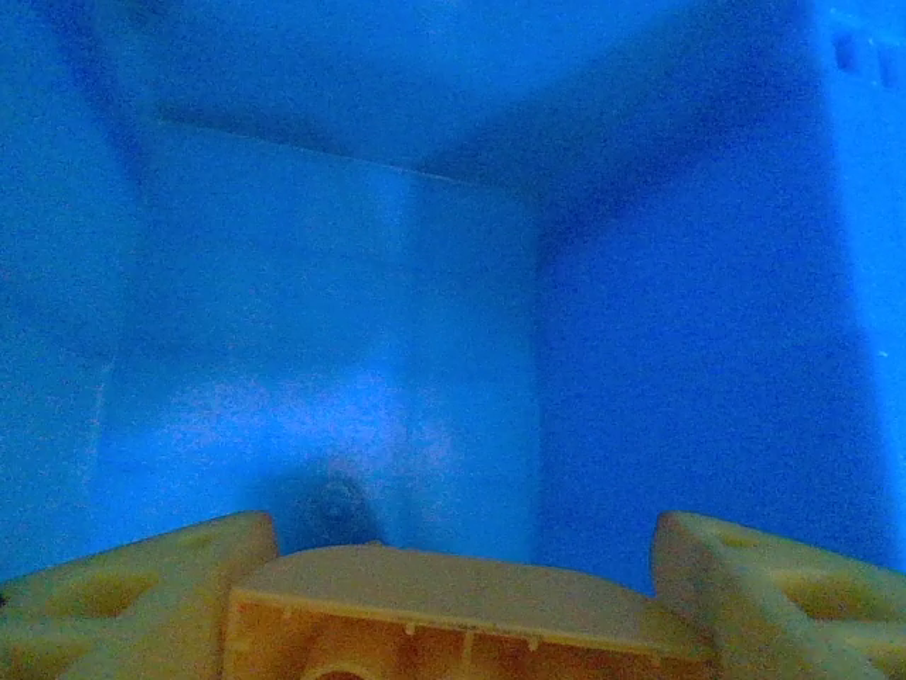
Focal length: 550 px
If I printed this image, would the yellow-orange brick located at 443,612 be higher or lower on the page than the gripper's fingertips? Lower
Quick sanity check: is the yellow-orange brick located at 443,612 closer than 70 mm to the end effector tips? Yep
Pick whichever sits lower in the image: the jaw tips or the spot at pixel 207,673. The spot at pixel 207,673
